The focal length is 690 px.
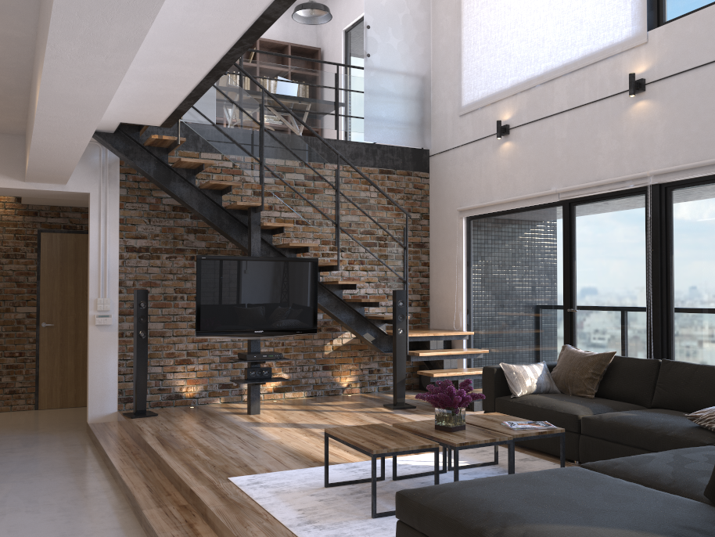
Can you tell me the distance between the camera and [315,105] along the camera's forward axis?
26.4ft

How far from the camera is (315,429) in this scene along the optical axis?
5940 millimetres

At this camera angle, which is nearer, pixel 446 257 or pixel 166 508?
pixel 166 508

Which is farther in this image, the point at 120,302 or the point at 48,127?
the point at 120,302

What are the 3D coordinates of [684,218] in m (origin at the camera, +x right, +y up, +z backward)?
(2.56, 0.39, -5.46)

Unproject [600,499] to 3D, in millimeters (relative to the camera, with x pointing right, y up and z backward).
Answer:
(928, -880, -2646)

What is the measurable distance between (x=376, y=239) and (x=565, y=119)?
2149 millimetres

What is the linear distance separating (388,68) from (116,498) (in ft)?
18.9

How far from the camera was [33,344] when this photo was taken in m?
8.12

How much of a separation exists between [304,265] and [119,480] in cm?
271

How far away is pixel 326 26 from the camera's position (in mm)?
11473

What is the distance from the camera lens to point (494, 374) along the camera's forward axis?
5.47 m

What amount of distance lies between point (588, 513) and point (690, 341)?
343 centimetres

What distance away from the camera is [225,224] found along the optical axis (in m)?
6.94

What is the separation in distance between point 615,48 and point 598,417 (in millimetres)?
3270

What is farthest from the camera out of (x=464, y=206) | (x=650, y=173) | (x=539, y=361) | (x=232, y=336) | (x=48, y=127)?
(x=464, y=206)

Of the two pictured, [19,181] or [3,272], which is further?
[3,272]

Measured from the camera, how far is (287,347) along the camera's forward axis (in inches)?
303

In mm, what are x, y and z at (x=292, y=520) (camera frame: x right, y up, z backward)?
(-333, -1285, -3514)

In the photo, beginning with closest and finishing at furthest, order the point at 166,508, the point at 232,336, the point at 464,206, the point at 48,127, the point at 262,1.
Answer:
the point at 262,1 → the point at 166,508 → the point at 48,127 → the point at 232,336 → the point at 464,206

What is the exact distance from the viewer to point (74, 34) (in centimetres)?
284

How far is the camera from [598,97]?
6169 mm

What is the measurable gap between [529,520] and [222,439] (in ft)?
11.7
